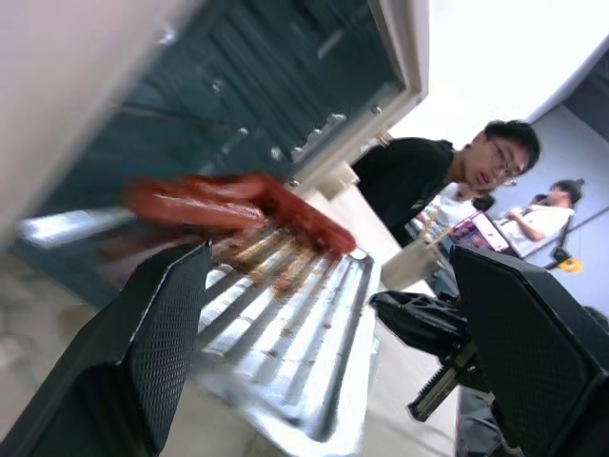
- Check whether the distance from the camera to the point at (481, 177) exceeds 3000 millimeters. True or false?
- False.
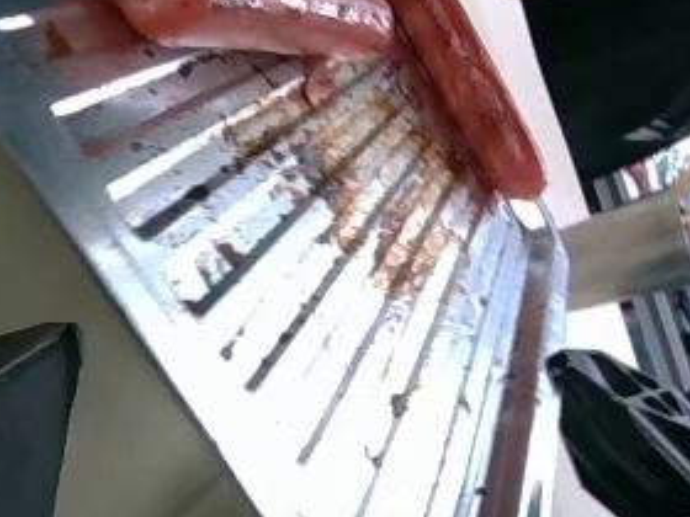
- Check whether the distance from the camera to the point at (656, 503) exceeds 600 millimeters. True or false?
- False.
